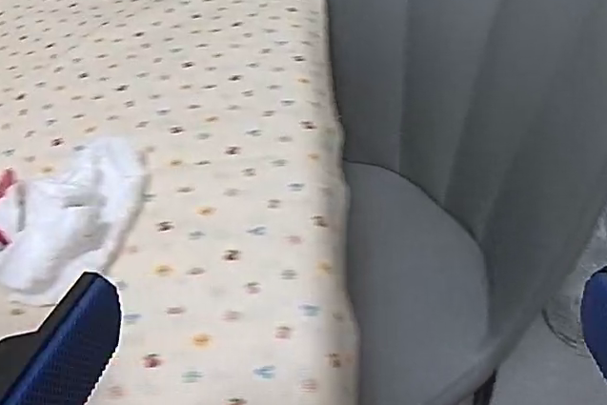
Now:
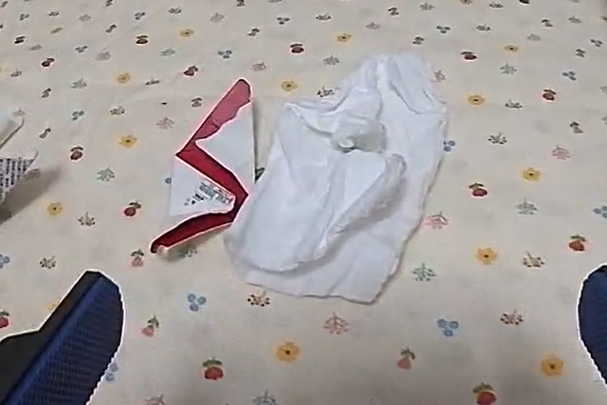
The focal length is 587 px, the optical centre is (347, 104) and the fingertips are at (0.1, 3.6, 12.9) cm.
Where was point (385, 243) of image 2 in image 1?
[92, 266]
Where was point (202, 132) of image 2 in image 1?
out of view
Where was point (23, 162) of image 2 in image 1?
out of view
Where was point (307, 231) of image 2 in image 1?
[40, 263]
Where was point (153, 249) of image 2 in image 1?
out of view
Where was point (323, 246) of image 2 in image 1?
[46, 270]
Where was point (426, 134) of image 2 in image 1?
[127, 191]
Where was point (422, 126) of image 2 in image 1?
[125, 186]
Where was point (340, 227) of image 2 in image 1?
[57, 258]
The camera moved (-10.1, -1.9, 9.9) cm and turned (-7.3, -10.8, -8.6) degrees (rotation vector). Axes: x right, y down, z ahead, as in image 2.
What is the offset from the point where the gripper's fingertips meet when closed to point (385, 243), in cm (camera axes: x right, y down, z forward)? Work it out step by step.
Match in image 1: (92, 266)
Lens distortion: too large to triangulate
Estimated depth ≈ 20.3 cm
Right of the camera = (x - centre x) * depth / focal length = (385 - 347) * 20.3 / 587 = 1.3 cm
Down from the camera = (y - centre y) * depth / focal length = (243 - 104) * 20.3 / 587 = 4.8 cm
Offset = (right, down, depth) - fingertips = (1.3, 4.8, 20.3) - (0.1, 3.6, 12.9) = (1.2, 1.2, 7.4) cm
Between the fingers? no
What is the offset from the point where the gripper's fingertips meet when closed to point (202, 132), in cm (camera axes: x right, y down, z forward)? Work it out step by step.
Match in image 1: out of view, so can't triangulate
Estimated depth ≈ 25.0 cm
Right of the camera = (x - centre x) * depth / focal length = (202 - 347) * 25.0 / 587 = -6.2 cm
Down from the camera = (y - centre y) * depth / focal length = (132 - 104) * 25.0 / 587 = 1.2 cm
Offset = (right, down, depth) - fingertips = (-6.2, 1.2, 25.0) - (0.1, 3.6, 12.9) = (-6.3, -2.4, 12.1) cm
Between the fingers? no
